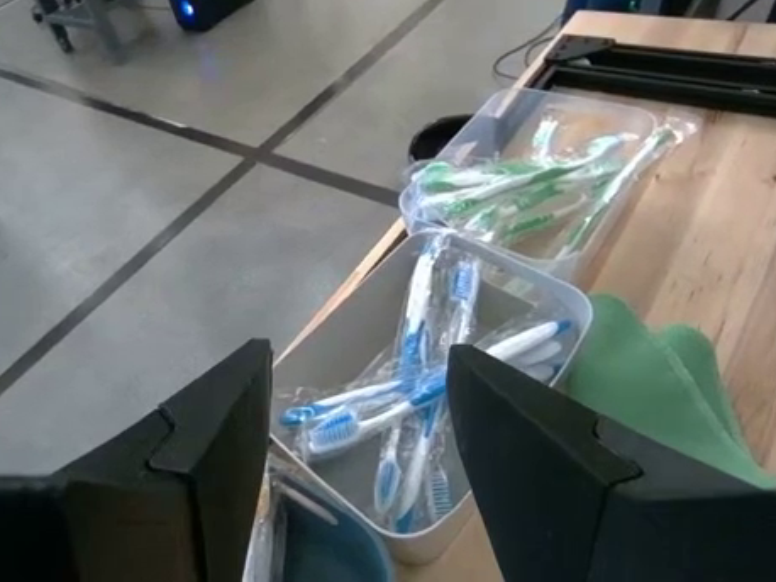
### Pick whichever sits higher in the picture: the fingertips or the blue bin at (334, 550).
the fingertips

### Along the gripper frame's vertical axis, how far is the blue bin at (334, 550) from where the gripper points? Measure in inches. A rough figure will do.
8 inches down

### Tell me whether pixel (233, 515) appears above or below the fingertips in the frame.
below

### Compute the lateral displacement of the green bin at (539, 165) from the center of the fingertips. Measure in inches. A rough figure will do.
7 inches to the right

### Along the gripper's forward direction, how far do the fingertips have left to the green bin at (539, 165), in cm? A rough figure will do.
~37 centimetres

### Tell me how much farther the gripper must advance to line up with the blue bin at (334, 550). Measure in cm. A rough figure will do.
~16 centimetres

